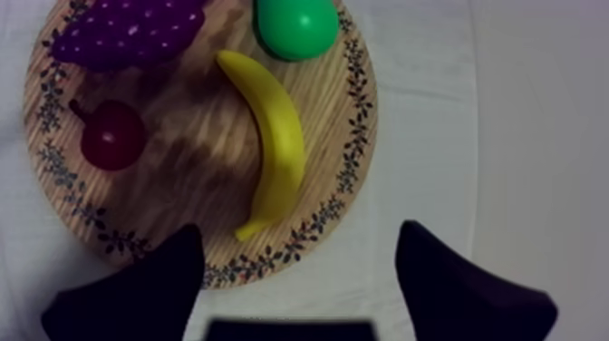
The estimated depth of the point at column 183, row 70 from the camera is 9.9 inches.
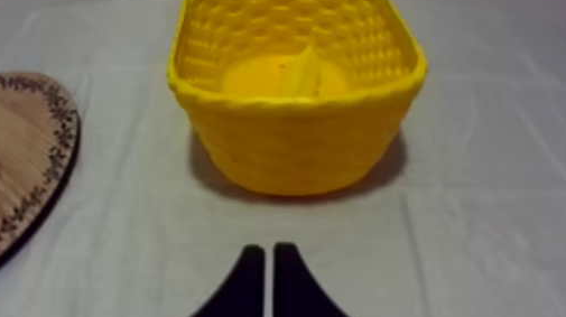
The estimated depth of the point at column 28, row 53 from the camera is 19.2 inches.
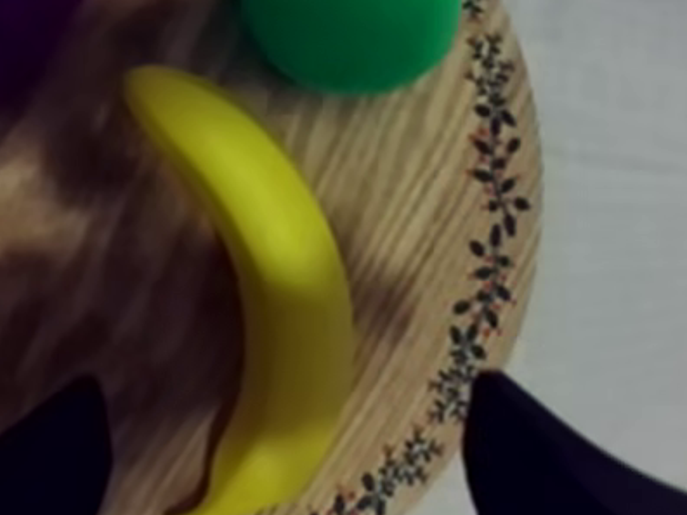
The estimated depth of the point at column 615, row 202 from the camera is 11.4 inches.
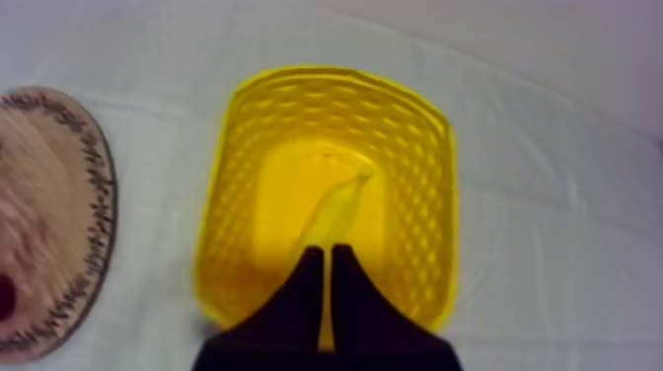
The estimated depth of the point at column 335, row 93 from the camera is 12.7 inches.
